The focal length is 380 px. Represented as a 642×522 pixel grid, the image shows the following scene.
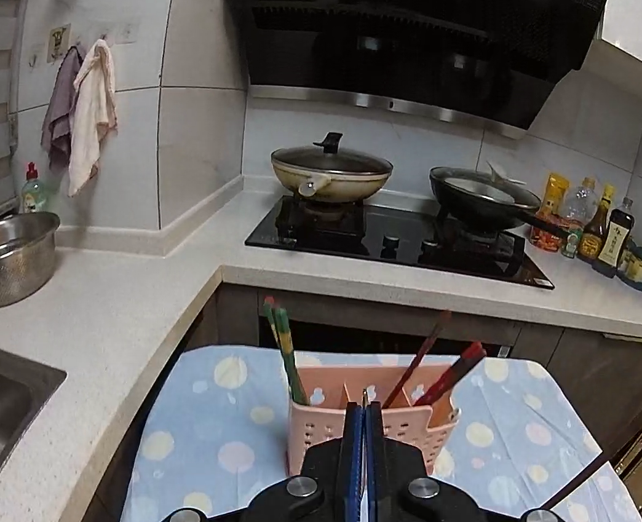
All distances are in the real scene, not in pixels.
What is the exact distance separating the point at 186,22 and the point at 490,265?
90.7 centimetres

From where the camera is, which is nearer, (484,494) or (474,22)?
(484,494)

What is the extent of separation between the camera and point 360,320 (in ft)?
2.581

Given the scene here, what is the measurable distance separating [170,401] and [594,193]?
4.495 feet

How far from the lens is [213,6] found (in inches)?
29.05

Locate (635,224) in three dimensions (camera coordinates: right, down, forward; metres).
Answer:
(1.152, -0.187, 1.048)

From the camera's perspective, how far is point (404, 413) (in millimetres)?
329

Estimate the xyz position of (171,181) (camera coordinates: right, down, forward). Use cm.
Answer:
(-32.6, -18.0, 76.8)

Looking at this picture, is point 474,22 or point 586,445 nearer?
point 586,445

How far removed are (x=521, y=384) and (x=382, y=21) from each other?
89.6 centimetres

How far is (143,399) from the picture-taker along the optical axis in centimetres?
45.3

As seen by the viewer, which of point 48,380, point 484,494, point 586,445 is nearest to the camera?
point 484,494

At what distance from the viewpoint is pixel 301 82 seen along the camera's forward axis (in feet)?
3.499

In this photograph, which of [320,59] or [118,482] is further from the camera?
[320,59]

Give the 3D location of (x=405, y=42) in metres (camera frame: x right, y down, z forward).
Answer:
(0.211, -0.612, 0.904)

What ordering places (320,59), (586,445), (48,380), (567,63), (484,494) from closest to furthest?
1. (484,494)
2. (48,380)
3. (586,445)
4. (567,63)
5. (320,59)

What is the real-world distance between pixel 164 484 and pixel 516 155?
4.319 feet

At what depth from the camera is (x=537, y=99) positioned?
3.052 feet

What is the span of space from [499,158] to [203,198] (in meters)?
0.944

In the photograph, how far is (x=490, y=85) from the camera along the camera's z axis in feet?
3.111

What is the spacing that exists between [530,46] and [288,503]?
3.348ft

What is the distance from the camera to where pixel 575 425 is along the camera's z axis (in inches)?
19.03

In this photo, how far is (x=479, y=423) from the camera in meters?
0.489
